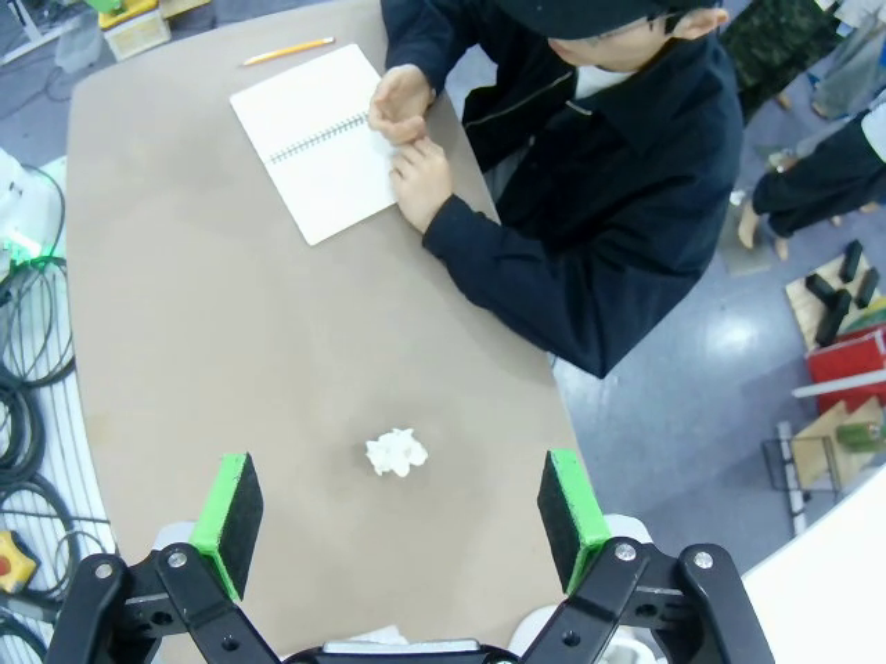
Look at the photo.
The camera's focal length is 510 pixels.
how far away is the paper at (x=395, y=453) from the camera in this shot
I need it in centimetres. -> I'd estimate 56.0 cm.
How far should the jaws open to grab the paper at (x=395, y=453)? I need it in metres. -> Maybe 0.055 m.
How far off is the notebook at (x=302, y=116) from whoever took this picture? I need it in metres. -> Estimated at 0.643 m.
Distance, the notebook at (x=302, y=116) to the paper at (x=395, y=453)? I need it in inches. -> Around 18.6 in, point to point.
